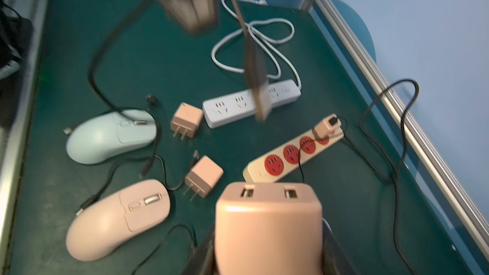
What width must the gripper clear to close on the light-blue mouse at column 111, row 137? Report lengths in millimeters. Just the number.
63
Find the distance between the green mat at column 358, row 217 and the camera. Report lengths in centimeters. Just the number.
41.2
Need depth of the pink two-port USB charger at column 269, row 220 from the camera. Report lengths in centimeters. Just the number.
7.1
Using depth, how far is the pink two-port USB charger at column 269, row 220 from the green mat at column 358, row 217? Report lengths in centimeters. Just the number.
42.0
